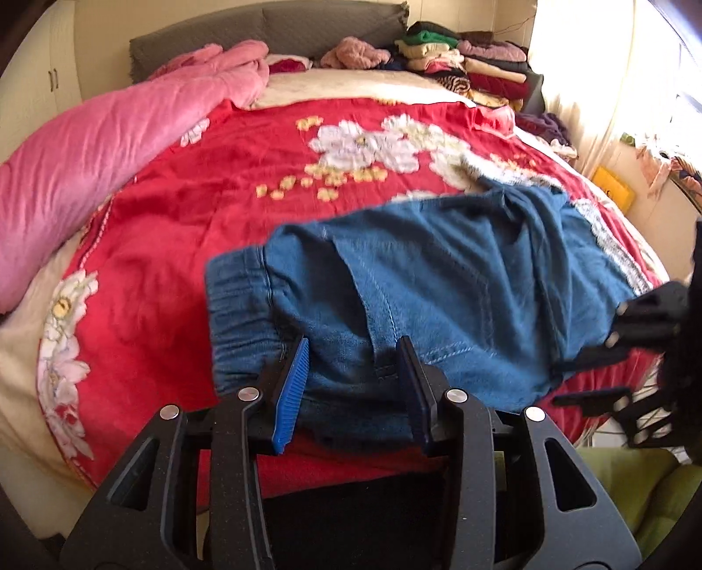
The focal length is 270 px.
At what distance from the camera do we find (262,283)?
13.5 centimetres

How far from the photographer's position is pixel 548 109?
1.251 meters

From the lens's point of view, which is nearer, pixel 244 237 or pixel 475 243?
pixel 475 243

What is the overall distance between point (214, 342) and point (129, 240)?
235 mm

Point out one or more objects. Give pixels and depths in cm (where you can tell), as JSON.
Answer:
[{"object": "red flowered blanket", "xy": [210, 210], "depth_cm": 26.6}, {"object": "pink duvet", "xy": [109, 144]}, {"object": "bright window", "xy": [636, 65]}]

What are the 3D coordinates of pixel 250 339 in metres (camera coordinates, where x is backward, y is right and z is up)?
(-0.121, -0.048, -0.028)

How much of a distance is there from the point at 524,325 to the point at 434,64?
181.8cm

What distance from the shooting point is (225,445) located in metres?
0.054

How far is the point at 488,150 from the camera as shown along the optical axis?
43.6 centimetres

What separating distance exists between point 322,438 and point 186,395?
0.302 ft

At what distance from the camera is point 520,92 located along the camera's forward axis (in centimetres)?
127.5

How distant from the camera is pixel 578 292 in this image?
199mm

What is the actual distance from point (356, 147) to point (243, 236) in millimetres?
216

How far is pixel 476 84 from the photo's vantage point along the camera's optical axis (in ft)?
4.287

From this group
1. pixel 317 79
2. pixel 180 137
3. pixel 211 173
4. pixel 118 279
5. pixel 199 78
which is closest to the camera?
pixel 118 279

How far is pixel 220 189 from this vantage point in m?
0.283

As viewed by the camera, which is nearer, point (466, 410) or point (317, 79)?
point (466, 410)

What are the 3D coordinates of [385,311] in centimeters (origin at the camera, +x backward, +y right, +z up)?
(-14.0, 1.9, -1.7)
